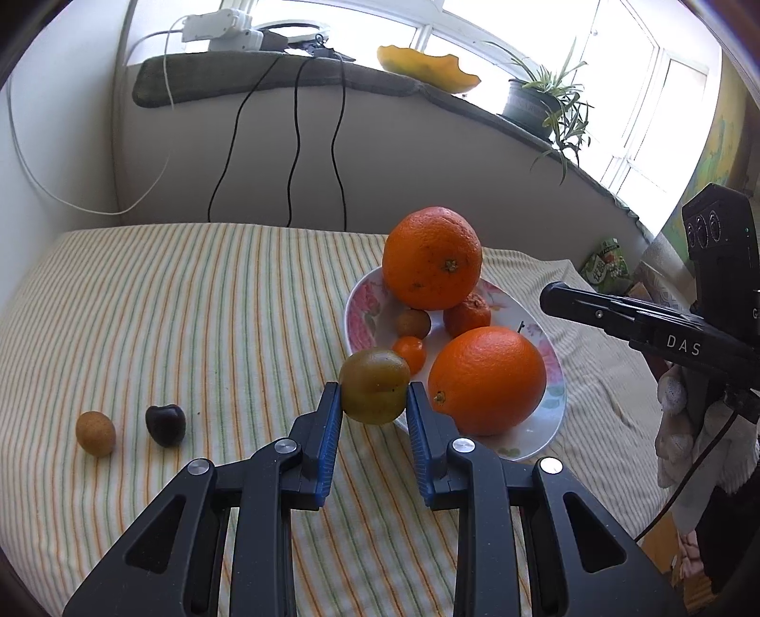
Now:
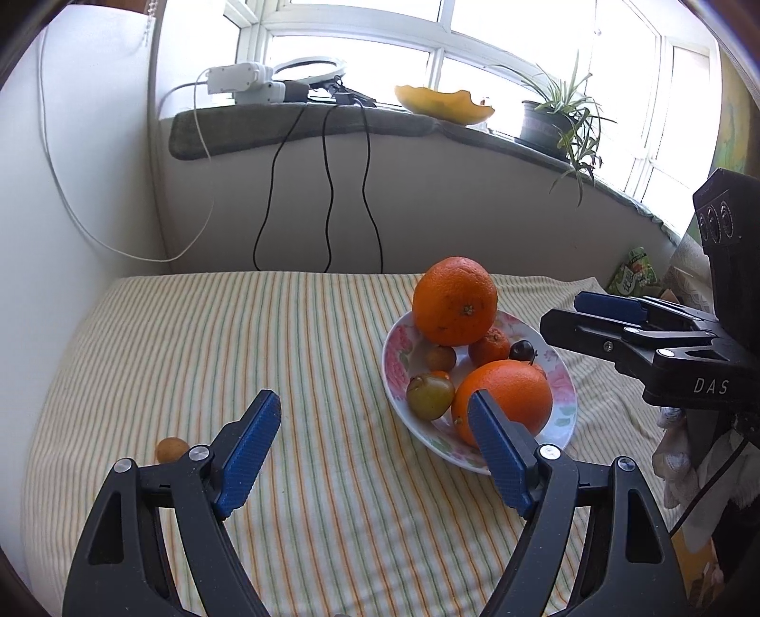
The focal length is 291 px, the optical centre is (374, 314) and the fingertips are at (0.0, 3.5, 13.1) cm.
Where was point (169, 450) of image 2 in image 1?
[88, 427]
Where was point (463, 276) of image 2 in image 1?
[447, 226]
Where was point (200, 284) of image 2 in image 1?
[145, 235]
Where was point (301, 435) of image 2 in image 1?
[243, 411]
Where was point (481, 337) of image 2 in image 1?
[460, 301]
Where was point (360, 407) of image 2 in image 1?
[315, 378]
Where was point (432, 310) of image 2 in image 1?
[407, 263]
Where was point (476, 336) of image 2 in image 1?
[455, 298]
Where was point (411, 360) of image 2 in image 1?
[378, 323]
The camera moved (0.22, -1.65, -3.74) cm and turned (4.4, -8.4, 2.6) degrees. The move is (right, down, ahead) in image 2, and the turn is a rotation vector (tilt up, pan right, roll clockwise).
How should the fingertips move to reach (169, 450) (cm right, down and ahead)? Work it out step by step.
Match in image 1: (88, 427)
Lens distortion: too large to triangulate
Estimated depth ≈ 13.4 cm
Right of the camera ≈ -12.9 cm
Down from the camera ≈ 8.6 cm
From the fingertips = (right, down, depth) − fingertips = (-12.9, 8.6, 13.4) − (0.0, 3.5, 13.1) = (-12.9, 5.1, 0.3) cm
Between the fingers? no
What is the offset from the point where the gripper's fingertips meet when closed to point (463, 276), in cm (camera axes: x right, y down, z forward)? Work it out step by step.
Match in image 1: (447, 226)
Lens distortion: too large to triangulate
Estimated depth ≈ 20.3 cm
Right of the camera ≈ 6.5 cm
Down from the camera ≈ -2.7 cm
From the fingertips = (right, down, depth) − fingertips = (6.5, -2.7, 20.3) − (0.0, 3.5, 13.1) = (6.5, -6.2, 7.2) cm
Between the fingers? no
